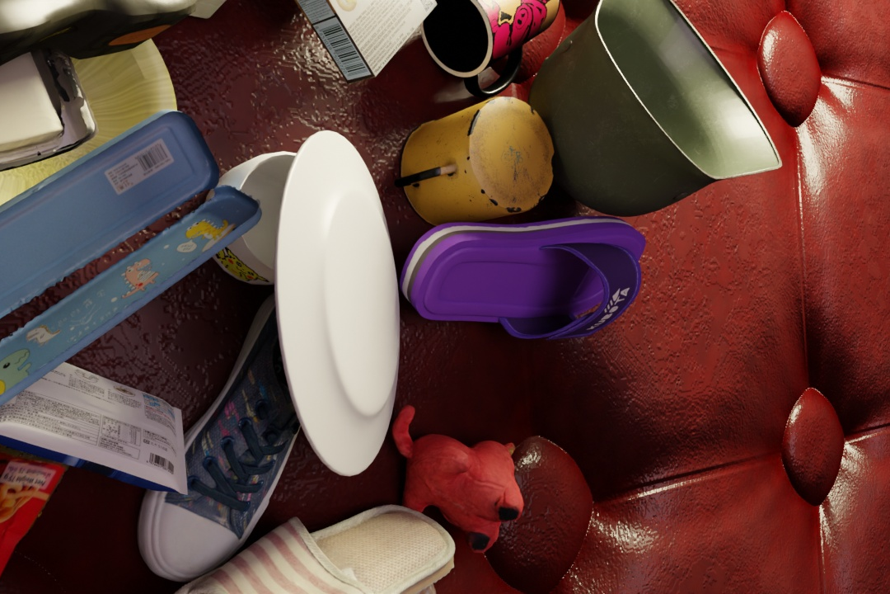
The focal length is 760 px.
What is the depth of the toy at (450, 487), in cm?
65.4
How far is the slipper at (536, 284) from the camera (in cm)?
66.1
